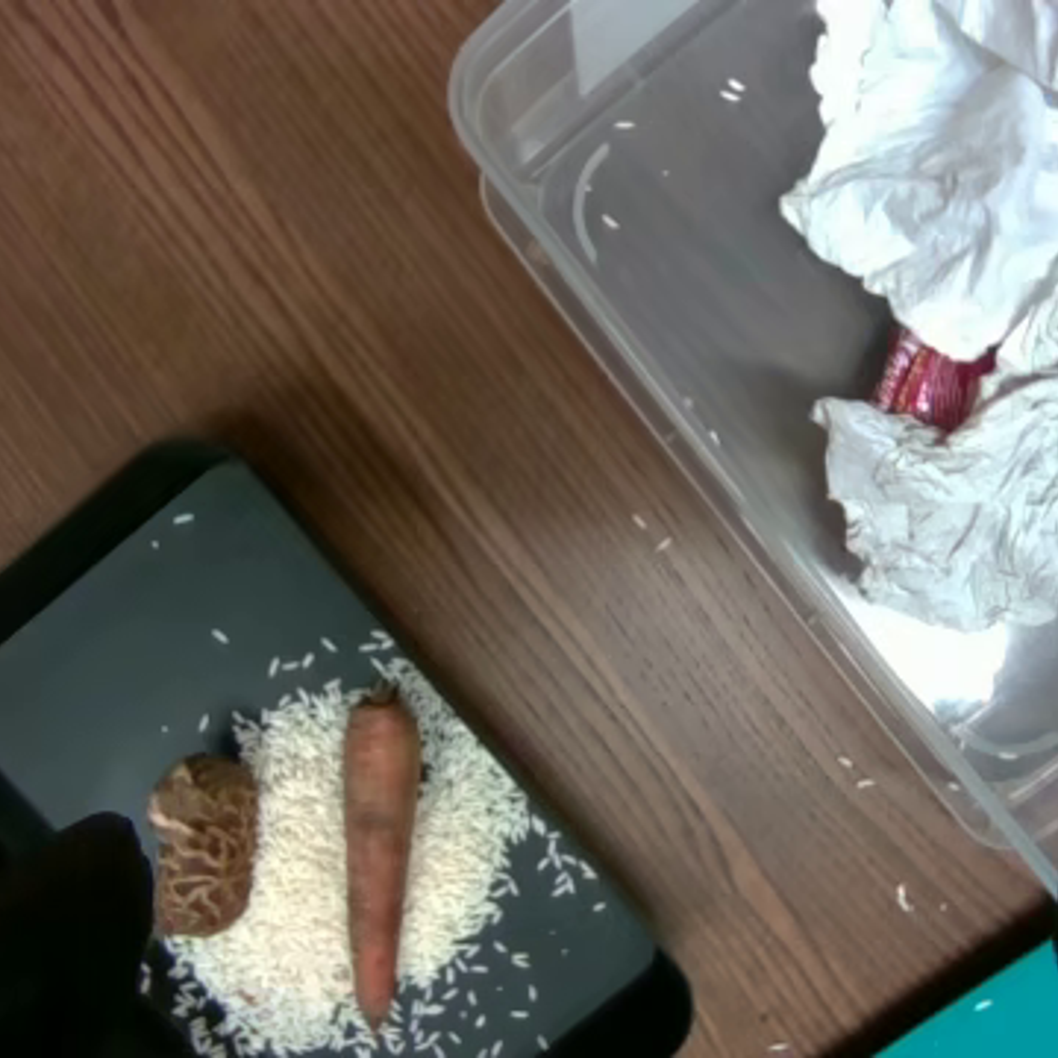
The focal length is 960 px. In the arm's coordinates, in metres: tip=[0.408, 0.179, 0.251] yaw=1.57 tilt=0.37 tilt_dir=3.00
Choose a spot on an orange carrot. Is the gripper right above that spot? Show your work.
Orange carrot: at (380, 733)
Going straight down, the gripper lands at: (565, 564)
Offset right in the image ≈ -0.062 m
Offset up in the image ≈ -0.056 m
Image right, in the arm's axes = (cos(yaw), sin(yaw)) = (cos(1.57), sin(1.57)) = (0.001, 1.000)
Image up, in the arm's axes = (-sin(yaw), cos(yaw)) = (-1.000, 0.001)
Move = offset right × image right + offset up × image up = -0.062 × (0.001, 1.000) + (-0.056) × (-1.000, 0.001) = (0.056, -0.062) m
Target = tip + move = (0.408, 0.179) + (0.056, -0.062) = (0.464, 0.117) m
Length of the move = √(0.056² + (-0.062)²) = 0.084 m
Lined up (within 0.02 m)? 0.084 ≥ 0.02, so no
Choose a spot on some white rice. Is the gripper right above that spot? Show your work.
White rice: at (268, 968)
Going straight down, the gripper lands at: (565, 564)
Offset right in the image ≈ -0.108 m
Offset up in the image ≈ -0.153 m
Image right, in the arm's axes = (cos(yaw), sin(yaw)) = (cos(1.57), sin(1.57)) = (0.001, 1.000)
Image up, in the arm's axes = (-sin(yaw), cos(yaw)) = (-1.000, 0.001)
Move = offset right × image right + offset up × image up = -0.108 × (0.001, 1.000) + (-0.153) × (-1.000, 0.001) = (0.153, -0.108) m
Target = tip + move = (0.408, 0.179) + (0.153, -0.108) = (0.561, 0.071) m
Length of the move = √(0.153² + (-0.108)²) = 0.187 m
Lined up (within 0.02 m)? 0.187 ≥ 0.02, so no
